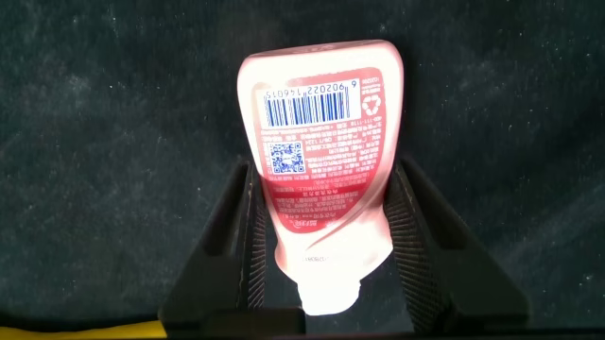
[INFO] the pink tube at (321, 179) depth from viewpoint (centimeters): 10.0
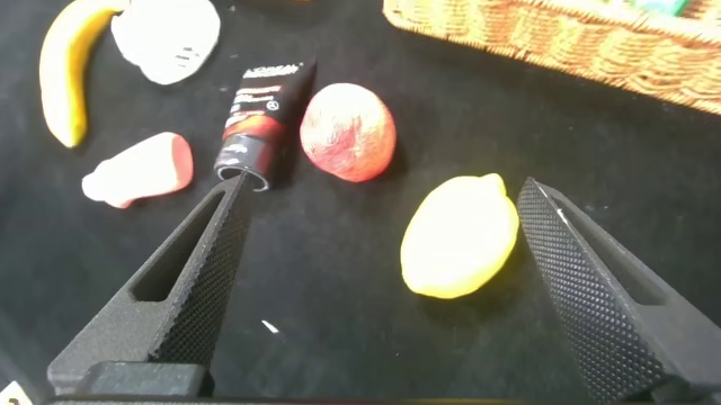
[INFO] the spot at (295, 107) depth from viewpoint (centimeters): 31.8
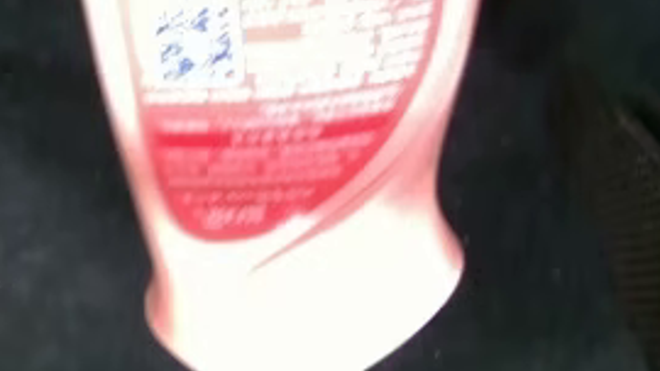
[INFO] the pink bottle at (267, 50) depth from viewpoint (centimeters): 9.7
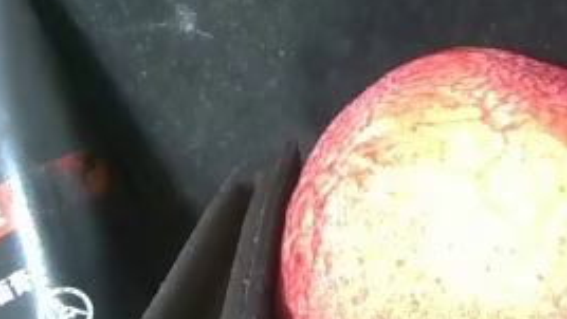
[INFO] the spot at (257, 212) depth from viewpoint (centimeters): 11.3
